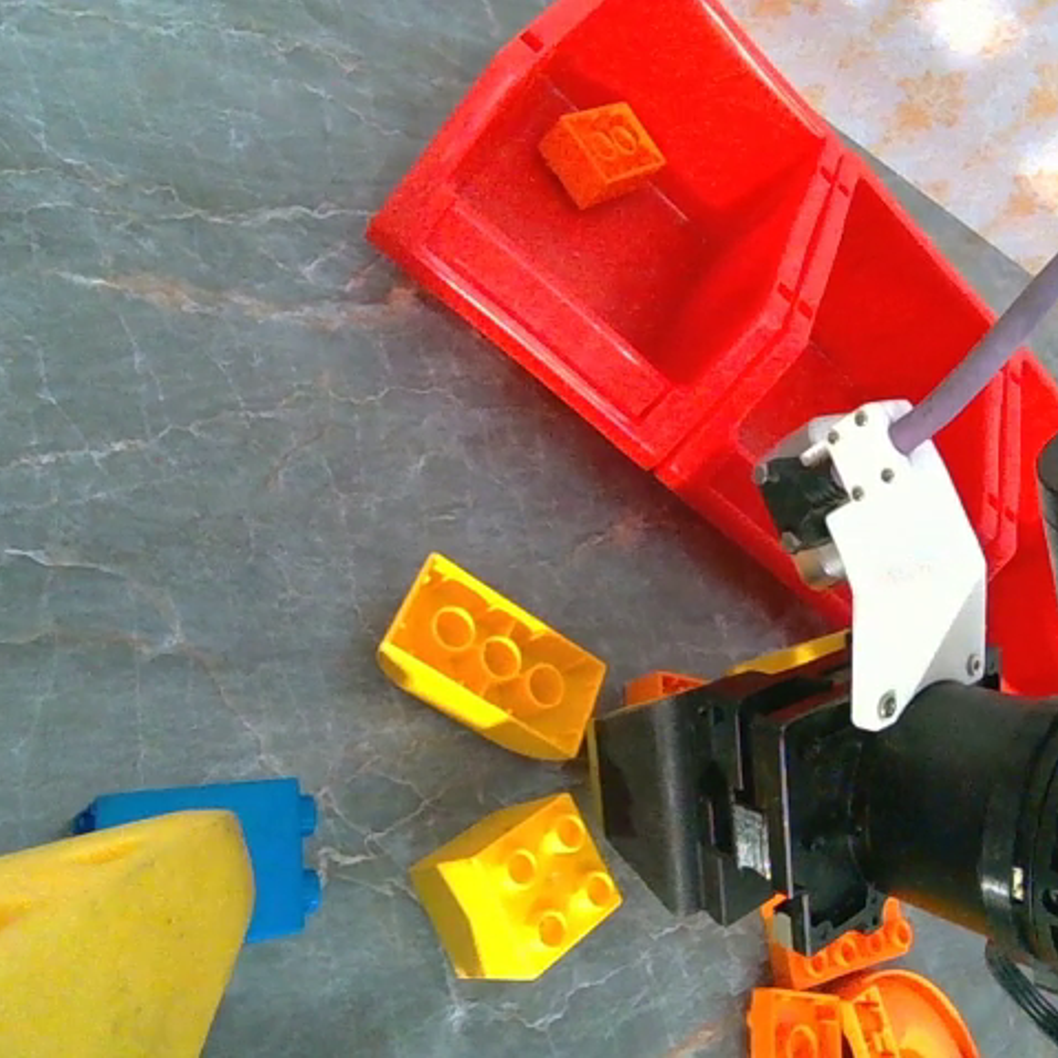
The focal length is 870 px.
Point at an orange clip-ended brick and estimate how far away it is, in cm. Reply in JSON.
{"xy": [601, 151], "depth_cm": 36.1}
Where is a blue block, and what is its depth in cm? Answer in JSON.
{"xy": [277, 813], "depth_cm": 18.4}
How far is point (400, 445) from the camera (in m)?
0.275
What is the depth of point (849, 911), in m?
0.211
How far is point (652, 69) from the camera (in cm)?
36.9
